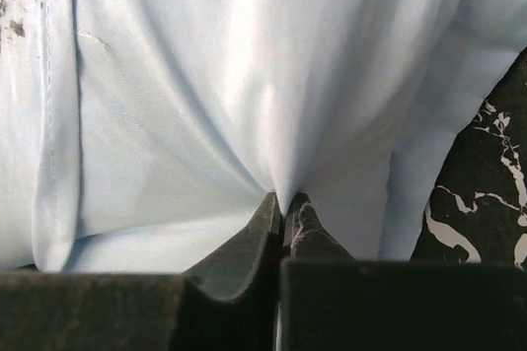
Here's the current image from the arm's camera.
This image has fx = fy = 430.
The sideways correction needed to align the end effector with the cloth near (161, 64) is 4 cm to the left.
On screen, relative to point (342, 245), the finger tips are higher.
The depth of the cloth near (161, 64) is 13 cm.
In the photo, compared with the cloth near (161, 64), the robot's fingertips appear lower.
